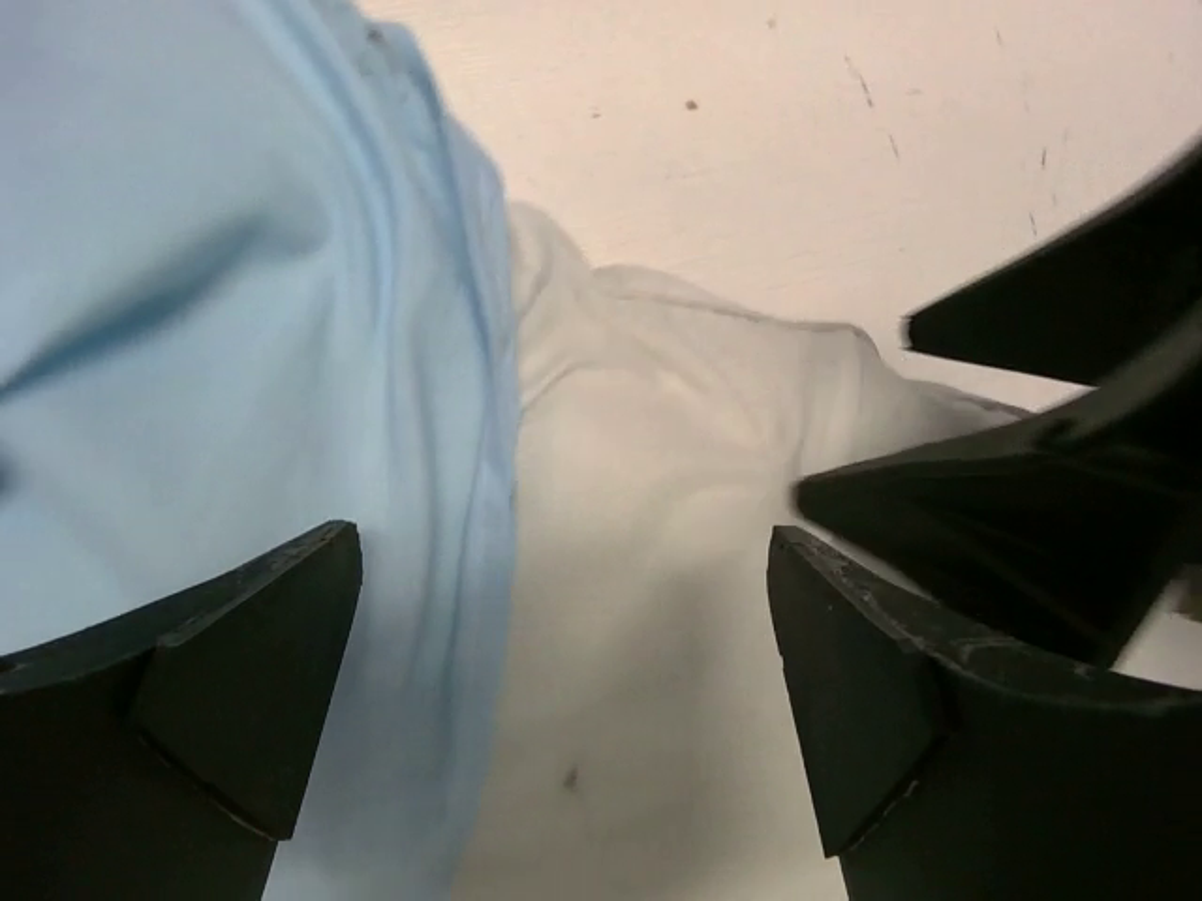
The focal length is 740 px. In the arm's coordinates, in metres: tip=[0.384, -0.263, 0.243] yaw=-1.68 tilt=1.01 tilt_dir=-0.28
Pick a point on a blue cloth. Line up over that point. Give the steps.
Blue cloth: pixel (256, 320)
Where the gripper would land: (524, 539)
Offset right in the picture: about -0.072 m
Offset up in the picture: about 0.060 m
Picture right, in the arm's axes = (cos(yaw), sin(yaw)) = (cos(-1.68), sin(-1.68)) = (-0.109, -0.994)
Picture up, in the arm's axes = (-sin(yaw), cos(yaw)) = (0.994, -0.109)
Move = offset right * picture right + offset up * picture up = -0.072 * (-0.109, -0.994) + 0.060 * (0.994, -0.109) = (0.067, 0.065) m
New position = tip + move = (0.384, -0.263) + (0.067, 0.065) = (0.451, -0.198) m
Distance to move = sqrt(0.067^2 + 0.065^2) = 0.093 m
Lined up to begin with (within 0.02 m)? 0.093 >= 0.02, so no
